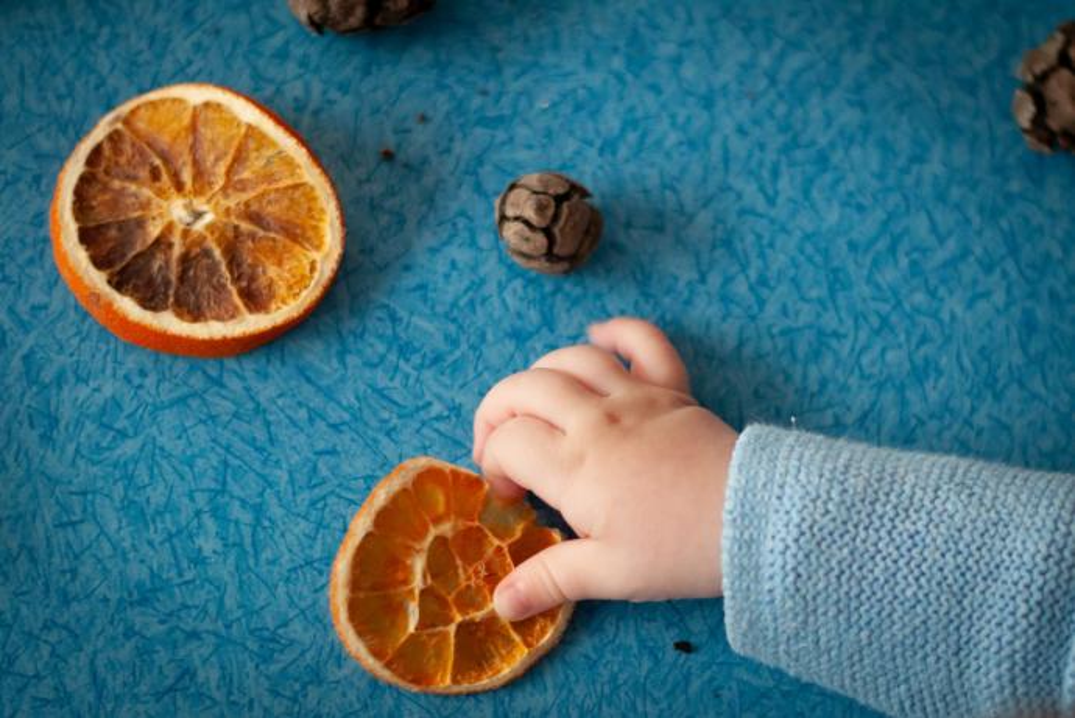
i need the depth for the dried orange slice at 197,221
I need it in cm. ~39.4 centimeters
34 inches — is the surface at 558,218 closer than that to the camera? Yes
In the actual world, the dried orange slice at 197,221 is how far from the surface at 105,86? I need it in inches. ~1.9 inches
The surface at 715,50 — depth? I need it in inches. ~16.8 inches
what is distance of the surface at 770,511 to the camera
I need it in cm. ~35.1 centimeters
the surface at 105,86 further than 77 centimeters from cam No
